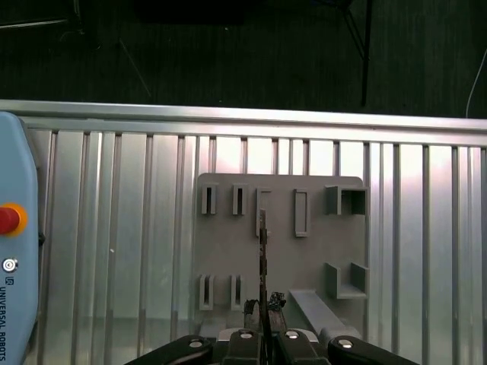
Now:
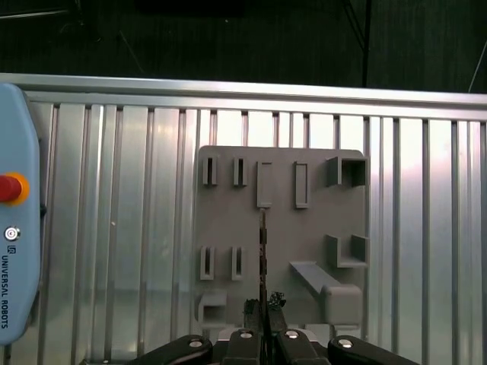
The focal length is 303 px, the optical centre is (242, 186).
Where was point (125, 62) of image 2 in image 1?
[124, 71]
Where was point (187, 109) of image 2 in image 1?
[186, 135]
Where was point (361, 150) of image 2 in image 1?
[361, 177]
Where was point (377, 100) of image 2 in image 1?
[377, 126]
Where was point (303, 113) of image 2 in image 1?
[303, 139]
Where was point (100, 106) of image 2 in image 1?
[99, 133]
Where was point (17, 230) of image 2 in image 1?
[14, 261]
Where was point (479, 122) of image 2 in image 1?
[479, 147]
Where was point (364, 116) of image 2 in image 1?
[364, 142]
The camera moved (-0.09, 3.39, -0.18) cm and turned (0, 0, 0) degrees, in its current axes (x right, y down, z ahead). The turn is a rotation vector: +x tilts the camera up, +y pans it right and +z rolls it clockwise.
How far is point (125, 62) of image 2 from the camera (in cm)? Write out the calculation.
In image 1: (124, 71)
Lens distortion: small
Without the rotation = (124, 71) rotated by (0, 0, 0) degrees = (124, 71)
Parallax in y = 71 - 62 = 9 px, too small to triangulate
Estimated depth ≈ 115.7 cm
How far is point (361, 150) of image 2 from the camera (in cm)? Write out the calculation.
In image 1: (361, 177)
Lens distortion: small
Without the rotation = (361, 177) rotated by (0, 0, 0) degrees = (361, 177)
Parallax in y = 177 - 150 = 27 px
Pixels from centre = 177 - 186 = -9 px
Depth = (focal length * move down - pixels from centre * move ahead) / parallax = (303 * 3.39 - (-9) * (-0.18)) / 27 = (1027.17 - 1.62) / 27 = 1025.55 / 27 = 38.0 cm
